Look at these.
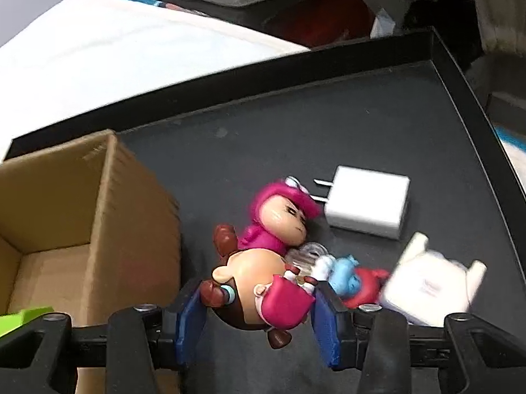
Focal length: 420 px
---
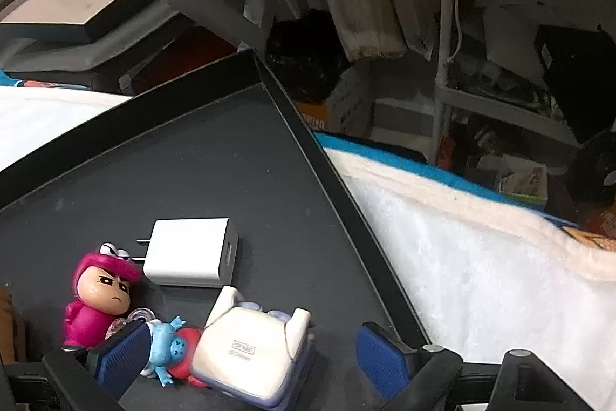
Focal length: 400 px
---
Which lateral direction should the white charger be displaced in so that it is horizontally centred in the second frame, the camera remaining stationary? right
